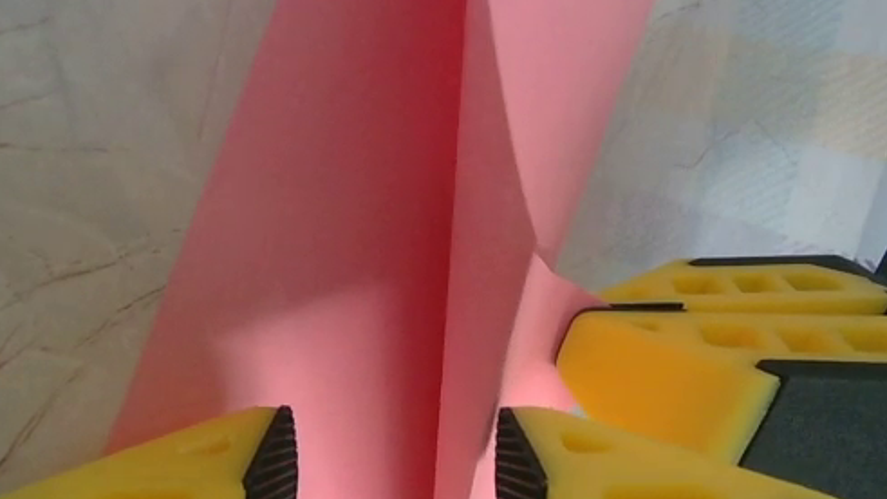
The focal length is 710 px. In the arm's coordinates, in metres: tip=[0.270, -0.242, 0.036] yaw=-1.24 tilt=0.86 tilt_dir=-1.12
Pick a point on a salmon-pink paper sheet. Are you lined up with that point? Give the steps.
Salmon-pink paper sheet: pixel (365, 284)
Where the gripper would land if it went straight down: (295, 382)
Offset right in the image ~ 0.015 m
Offset up in the image ~ 0.010 m
Image right, in the arm's axes = (cos(yaw), sin(yaw)) = (cos(-1.24), sin(-1.24)) = (0.325, -0.946)
Image up, in the arm's axes = (-sin(yaw), cos(yaw)) = (0.946, 0.325)
Move = offset right * image right + offset up * image up = 0.015 * (0.325, -0.946) + 0.010 * (0.946, 0.325) = (0.014, -0.011) m
Target = tip + move = (0.270, -0.242) + (0.014, -0.011) = (0.284, -0.253) m
Length of the move = sqrt(0.014**2 + (-0.011)**2) = 0.018 m
Lined up (within 0.02 m)? 0.018 < 0.02, so yes
